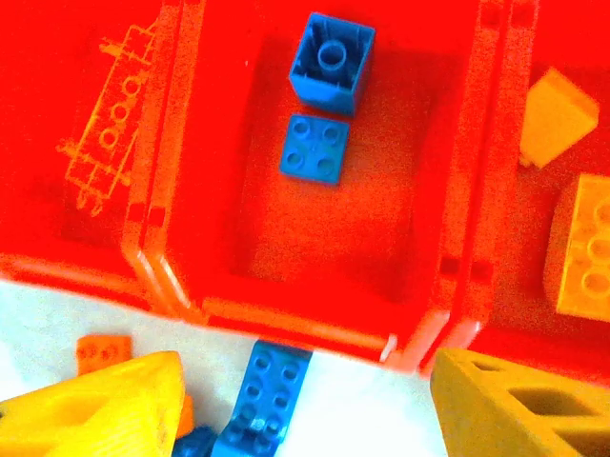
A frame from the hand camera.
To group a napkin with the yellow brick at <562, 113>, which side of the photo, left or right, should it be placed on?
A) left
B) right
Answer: B
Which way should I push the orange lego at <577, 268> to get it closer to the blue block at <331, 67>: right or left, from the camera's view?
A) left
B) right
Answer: A
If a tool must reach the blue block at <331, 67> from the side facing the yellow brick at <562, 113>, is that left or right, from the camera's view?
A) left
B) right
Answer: B
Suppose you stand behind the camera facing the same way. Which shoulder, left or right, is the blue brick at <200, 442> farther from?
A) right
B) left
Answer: A
